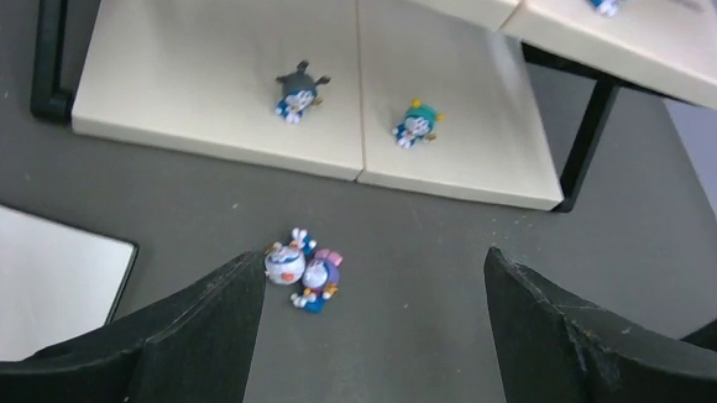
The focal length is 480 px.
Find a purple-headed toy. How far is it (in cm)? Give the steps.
Position in the image: (320, 278)
Opposite edges: (305, 309), (335, 252)
Span in pixels = √((335 - 305)² + (309 - 252)²) = 64 px
Physical span ≈ 5.0 cm
Depth = focal length × physical span / span in pixels = 480 × 5.0 / 64 = 37.5 cm
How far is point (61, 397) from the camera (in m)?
0.055
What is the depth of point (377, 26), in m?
0.514
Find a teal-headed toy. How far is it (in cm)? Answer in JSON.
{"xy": [417, 127], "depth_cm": 43.7}
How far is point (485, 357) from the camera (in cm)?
43.9
